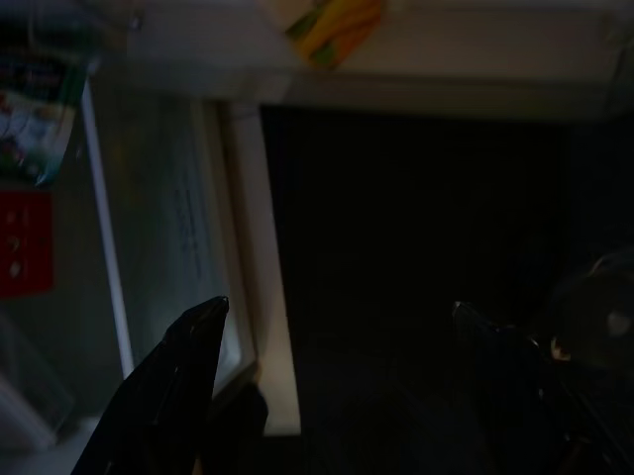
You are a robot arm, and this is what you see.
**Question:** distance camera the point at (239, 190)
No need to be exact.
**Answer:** ~0.76 m

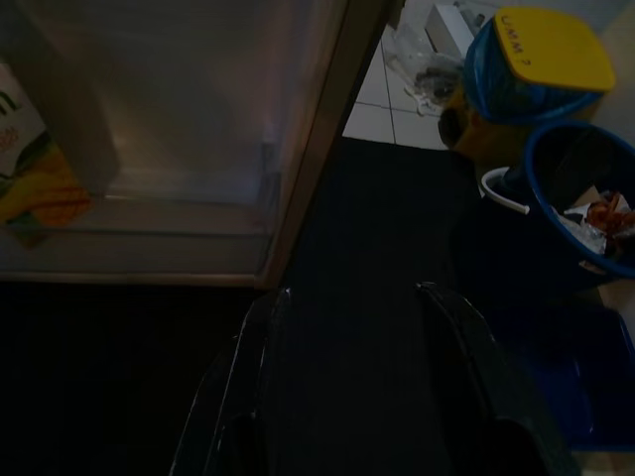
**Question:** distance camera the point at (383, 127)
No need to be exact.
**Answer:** ~1.11 m

